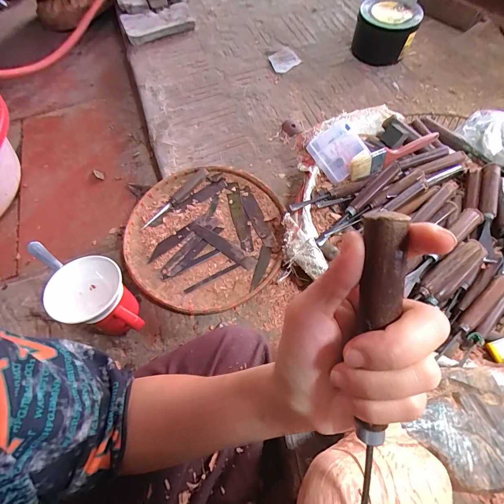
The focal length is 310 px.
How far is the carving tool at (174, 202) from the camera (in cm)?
58.3
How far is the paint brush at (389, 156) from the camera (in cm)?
52.0
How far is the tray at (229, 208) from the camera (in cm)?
55.3
